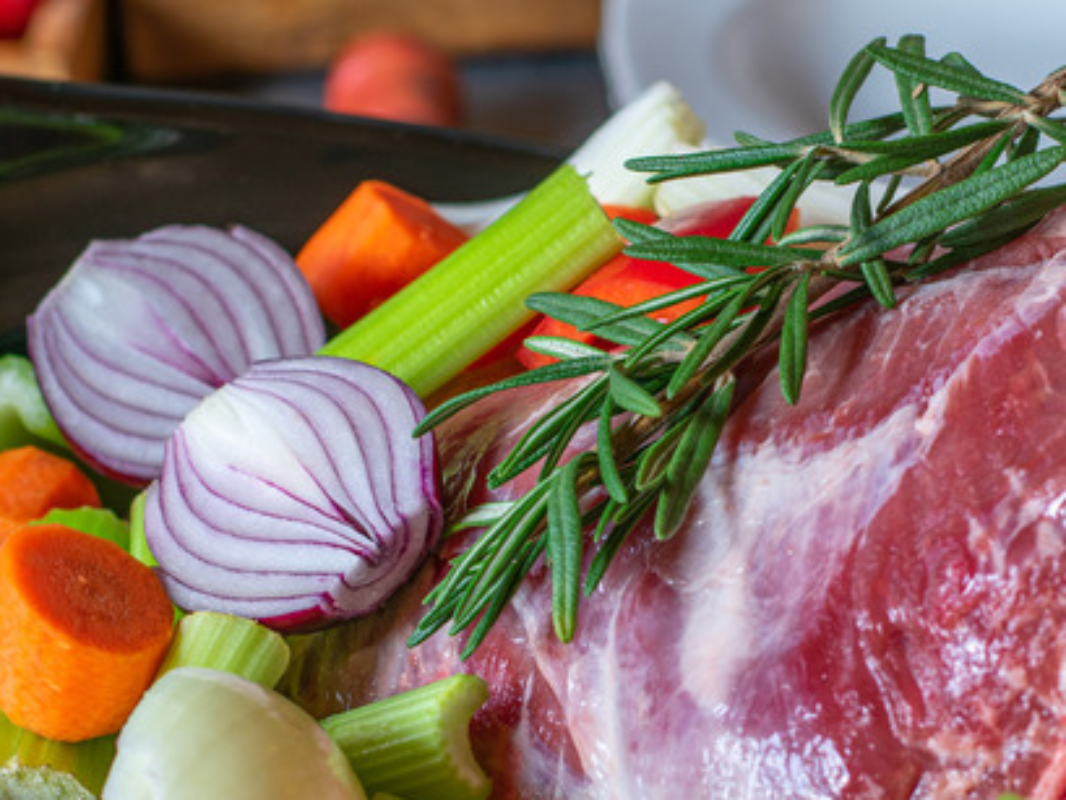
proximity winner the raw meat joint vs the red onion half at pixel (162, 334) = The raw meat joint.
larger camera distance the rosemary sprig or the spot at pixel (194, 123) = The spot at pixel (194, 123).
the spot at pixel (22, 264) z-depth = 752 mm.
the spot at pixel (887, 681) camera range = 537 mm.
